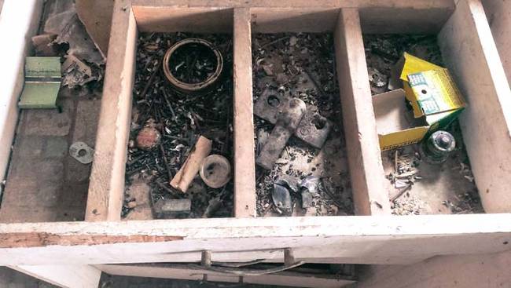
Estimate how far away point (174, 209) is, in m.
0.530
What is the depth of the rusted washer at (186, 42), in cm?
56.6
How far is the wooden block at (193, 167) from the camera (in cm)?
54.1
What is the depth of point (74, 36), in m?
0.624
